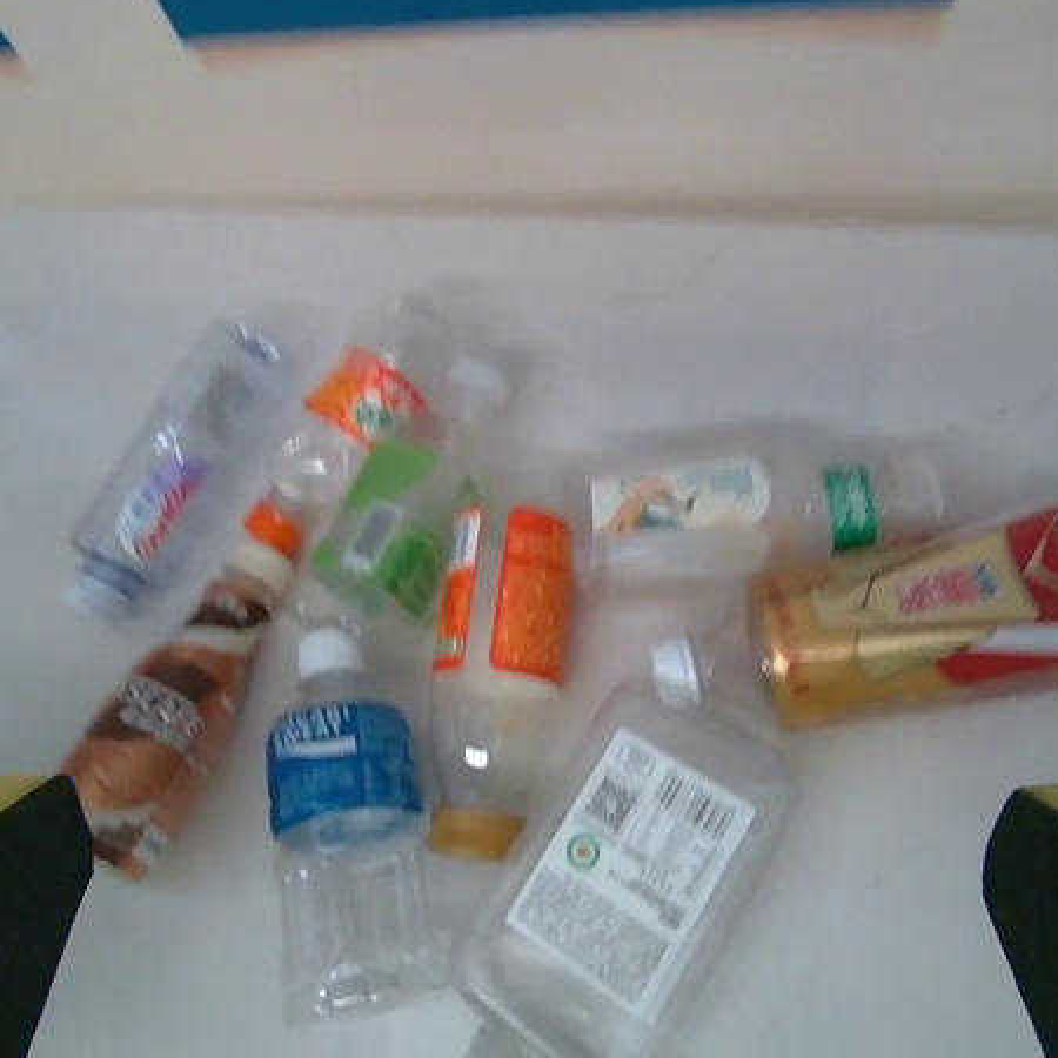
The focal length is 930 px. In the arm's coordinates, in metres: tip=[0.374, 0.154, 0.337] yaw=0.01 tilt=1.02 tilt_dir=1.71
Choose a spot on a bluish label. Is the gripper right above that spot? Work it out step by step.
Bluish label: at (163, 494)
Where the gripper would land: (690, 977)
Offset right in the picture ≈ -0.252 m
Offset up in the picture ≈ 0.225 m
Picture right, in the arm's axes = (cos(yaw), sin(yaw)) = (cos(0.01), sin(0.01)) = (1.000, 0.010)
Picture up, in the arm's axes = (-sin(yaw), cos(yaw)) = (-0.010, 1.000)
Move = offset right · picture right + offset up · picture up = -0.252 · (1.000, 0.010) + 0.225 · (-0.010, 1.000) = (-0.254, 0.222) m
Goal = tip + move = (0.374, 0.154) + (-0.254, 0.222) = (0.120, 0.376) m
Length of the move = √((-0.254)² + 0.222²) = 0.337 m
Lined up (within 0.02 m)? 0.337 ≥ 0.02, so no
